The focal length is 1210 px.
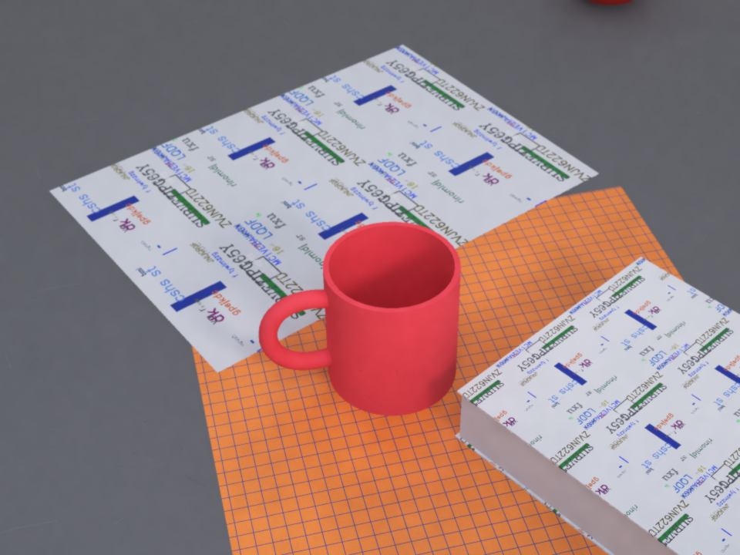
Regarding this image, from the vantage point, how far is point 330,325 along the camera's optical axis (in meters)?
0.629

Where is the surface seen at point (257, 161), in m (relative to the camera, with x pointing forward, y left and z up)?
(0.818, 0.076, 0.079)

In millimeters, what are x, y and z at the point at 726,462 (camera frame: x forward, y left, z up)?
(573, -169, -88)

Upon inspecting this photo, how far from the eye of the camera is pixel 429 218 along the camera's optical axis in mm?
769

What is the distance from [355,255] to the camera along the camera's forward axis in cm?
65.1

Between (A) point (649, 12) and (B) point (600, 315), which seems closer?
(B) point (600, 315)

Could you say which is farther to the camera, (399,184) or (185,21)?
(185,21)

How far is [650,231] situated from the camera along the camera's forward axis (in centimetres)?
75.7

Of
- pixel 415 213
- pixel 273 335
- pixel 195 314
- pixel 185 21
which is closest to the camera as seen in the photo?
pixel 273 335

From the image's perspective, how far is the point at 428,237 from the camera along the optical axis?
64.2 cm

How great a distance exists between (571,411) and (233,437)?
176 millimetres

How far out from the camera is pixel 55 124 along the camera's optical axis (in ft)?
2.805

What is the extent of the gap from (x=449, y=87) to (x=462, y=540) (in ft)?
1.312

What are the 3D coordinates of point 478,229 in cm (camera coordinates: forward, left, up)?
(76.0, -6.8, 3.0)

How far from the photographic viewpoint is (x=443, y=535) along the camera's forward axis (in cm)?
58.7

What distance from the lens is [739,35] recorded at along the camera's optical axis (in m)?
0.932

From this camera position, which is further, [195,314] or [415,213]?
[415,213]

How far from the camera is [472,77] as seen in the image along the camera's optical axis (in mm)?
893

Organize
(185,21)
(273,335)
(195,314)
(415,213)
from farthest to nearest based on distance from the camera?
(185,21) → (415,213) → (195,314) → (273,335)

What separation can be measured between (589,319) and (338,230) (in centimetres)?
18.6

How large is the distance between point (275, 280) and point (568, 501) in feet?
0.771

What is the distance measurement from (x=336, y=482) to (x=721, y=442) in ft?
0.625

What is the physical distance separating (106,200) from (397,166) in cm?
19.3
